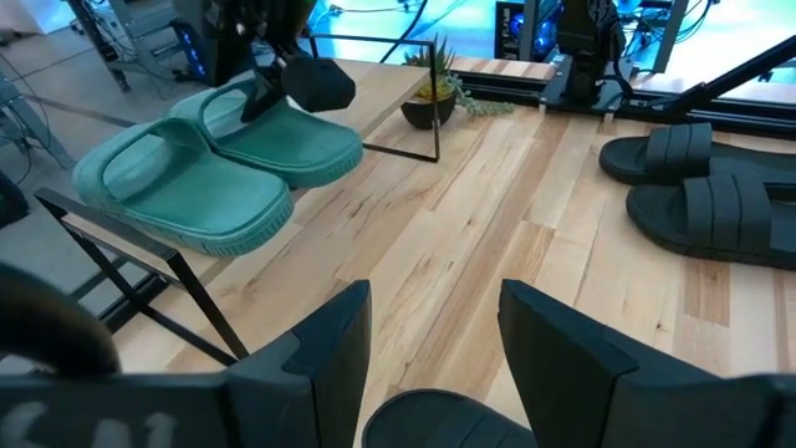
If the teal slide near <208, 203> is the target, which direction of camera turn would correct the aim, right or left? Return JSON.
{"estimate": "left"}
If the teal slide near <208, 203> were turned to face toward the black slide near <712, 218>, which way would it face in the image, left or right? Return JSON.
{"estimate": "right"}
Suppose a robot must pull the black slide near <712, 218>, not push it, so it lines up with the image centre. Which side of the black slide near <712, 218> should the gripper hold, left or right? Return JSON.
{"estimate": "left"}
